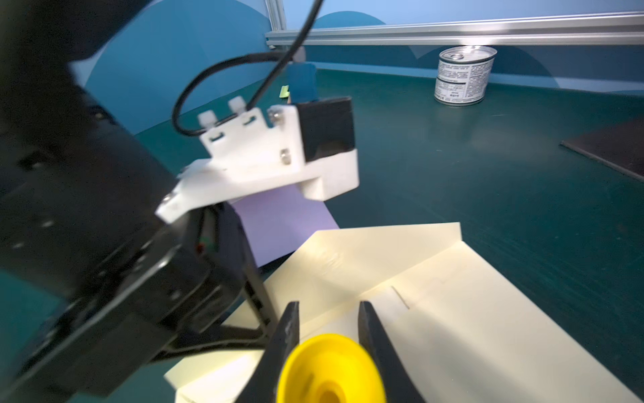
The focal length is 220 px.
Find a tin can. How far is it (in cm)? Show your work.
Position in the image: (466, 62)
Endpoints: (461, 105), (469, 45)
Span in pixels = √((469 - 461)² + (105 - 45)²) = 61 px
Actual span ≈ 10.0 cm
Depth = focal length · actual span / span in pixels = 220 · 10.0 / 61 = 36.1 cm
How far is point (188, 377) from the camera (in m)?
0.143
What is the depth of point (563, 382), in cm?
12.0
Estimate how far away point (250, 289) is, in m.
0.125
